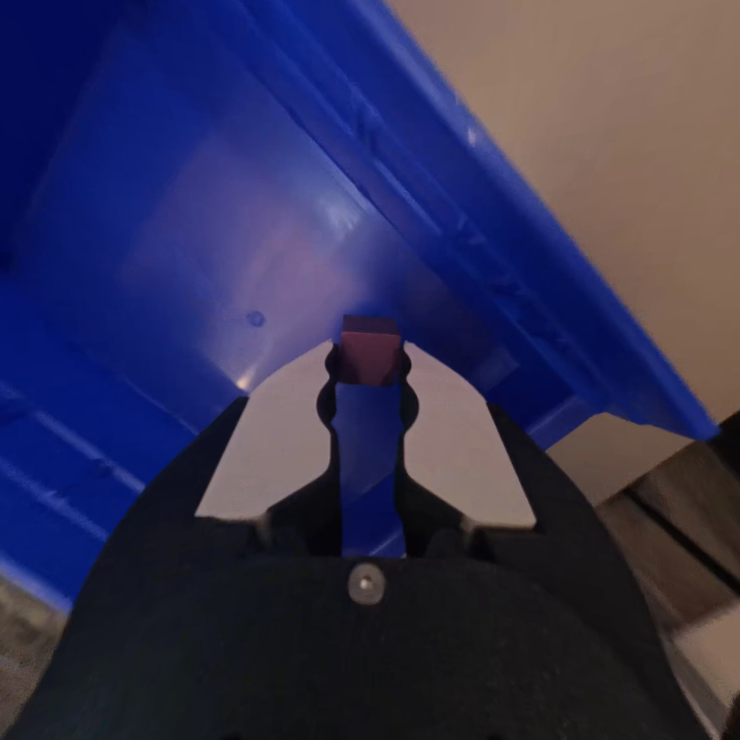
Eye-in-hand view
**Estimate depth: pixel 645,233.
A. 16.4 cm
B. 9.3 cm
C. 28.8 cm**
A

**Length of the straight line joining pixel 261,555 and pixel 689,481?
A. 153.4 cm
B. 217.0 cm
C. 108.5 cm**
A

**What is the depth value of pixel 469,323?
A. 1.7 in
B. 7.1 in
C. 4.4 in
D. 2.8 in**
B

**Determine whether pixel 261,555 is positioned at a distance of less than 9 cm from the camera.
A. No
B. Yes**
B

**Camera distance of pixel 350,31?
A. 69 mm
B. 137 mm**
A

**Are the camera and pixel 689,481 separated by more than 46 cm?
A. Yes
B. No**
A

